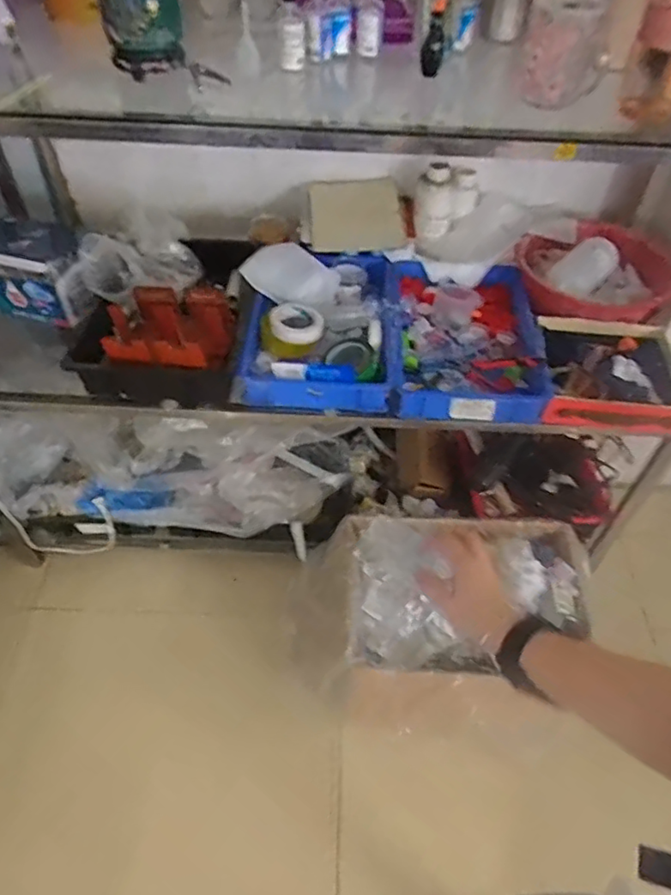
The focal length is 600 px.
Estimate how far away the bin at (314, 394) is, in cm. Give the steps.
Opposite edges: (231, 383), (390, 383)
Real span ≈ 31.9 cm
Apparent span = 390 - 231 = 159 px
Depth = focal length × real span / apparent span = 600 × 31.9 / 159 = 120.4 cm
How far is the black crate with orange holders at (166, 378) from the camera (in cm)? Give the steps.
Opposite edges: (63, 357), (235, 357)
Real span ≈ 34.2 cm
Apparent span = 235 - 63 = 172 px
Depth = focal length × real span / apparent span = 600 × 34.2 / 172 = 119.3 cm
